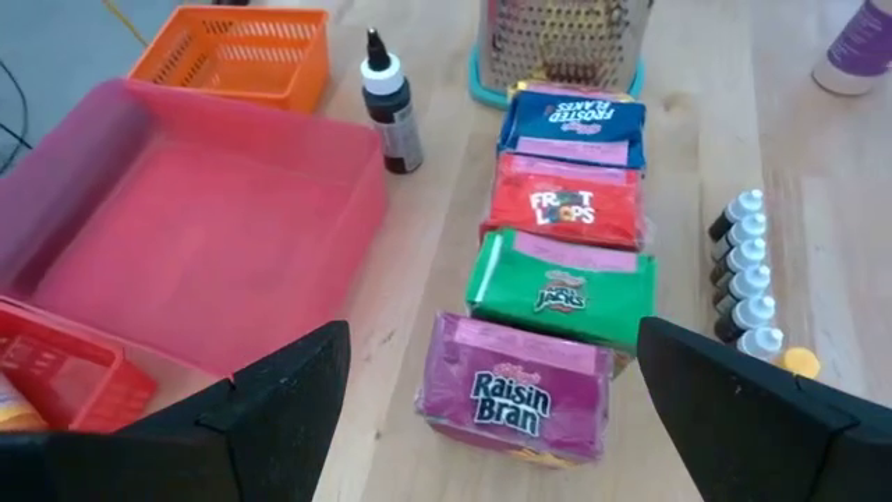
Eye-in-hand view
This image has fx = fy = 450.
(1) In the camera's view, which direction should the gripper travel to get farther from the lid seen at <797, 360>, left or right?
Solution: left
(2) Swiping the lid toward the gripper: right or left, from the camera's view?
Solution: left
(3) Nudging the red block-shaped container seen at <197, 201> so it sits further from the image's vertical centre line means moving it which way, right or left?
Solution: left
